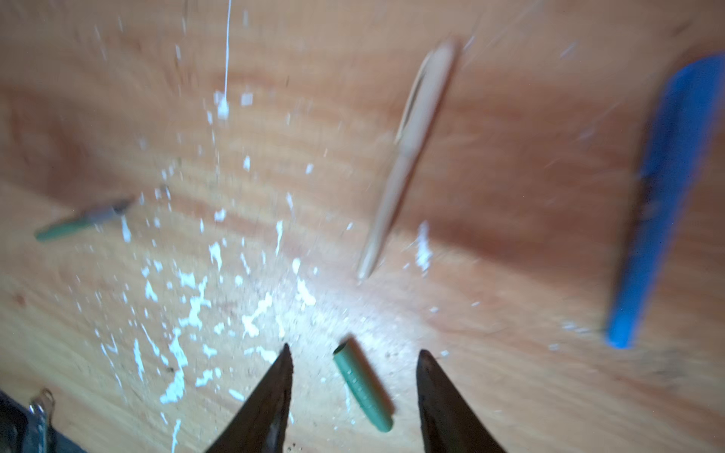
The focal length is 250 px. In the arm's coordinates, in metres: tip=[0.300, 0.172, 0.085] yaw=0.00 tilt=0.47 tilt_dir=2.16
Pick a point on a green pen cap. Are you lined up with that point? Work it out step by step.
Green pen cap: pixel (363, 384)
Where the gripper would land: (383, 289)
Error right in the image ≈ -0.011 m
Error up in the image ≈ -0.058 m
Image right, in the arm's axes = (cos(yaw), sin(yaw)) = (cos(0.00), sin(0.00)) = (1.000, 0.000)
Image up, in the arm's axes = (-sin(yaw), cos(yaw)) = (0.000, 1.000)
Move = error right × image right + error up × image up = -0.011 × (1.000, 0.000) + (-0.058) × (0.000, 1.000) = (-0.011, -0.058) m
Goal = tip + move = (0.300, 0.172) + (-0.011, -0.058) = (0.289, 0.114) m
Length of the move = √((-0.011)² + (-0.058)²) = 0.059 m
Lined up (within 0.02 m)? 0.059 ≥ 0.02, so no
